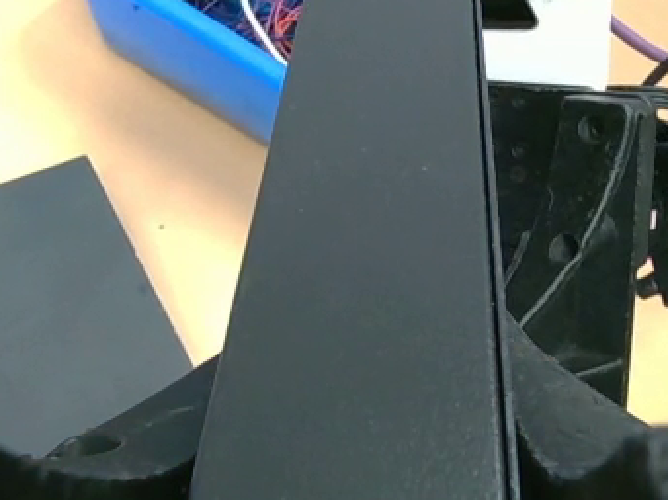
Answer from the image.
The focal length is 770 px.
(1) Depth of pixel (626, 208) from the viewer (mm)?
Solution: about 208 mm
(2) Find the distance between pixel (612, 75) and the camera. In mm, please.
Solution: about 690 mm
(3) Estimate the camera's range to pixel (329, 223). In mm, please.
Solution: about 86 mm
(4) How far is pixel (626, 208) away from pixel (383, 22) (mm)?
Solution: about 123 mm
